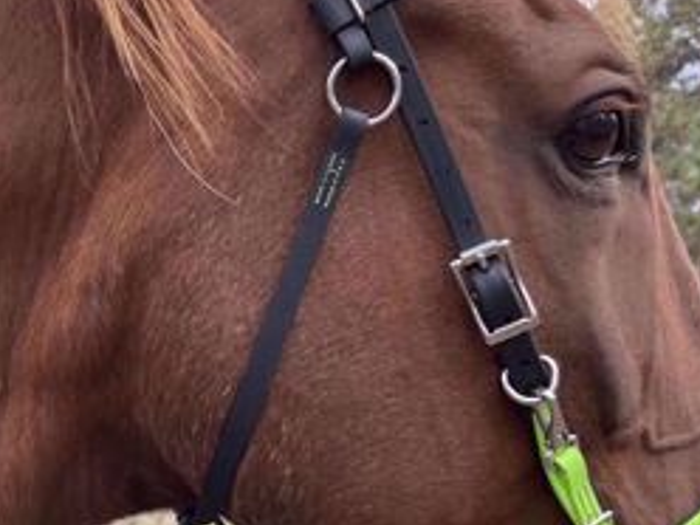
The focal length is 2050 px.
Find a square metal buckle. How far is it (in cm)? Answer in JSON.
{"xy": [520, 286], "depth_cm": 95.3}
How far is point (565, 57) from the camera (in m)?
0.973
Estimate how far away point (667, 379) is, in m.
1.007
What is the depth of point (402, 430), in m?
0.953
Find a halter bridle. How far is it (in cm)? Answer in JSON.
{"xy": [484, 292], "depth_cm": 94.7}
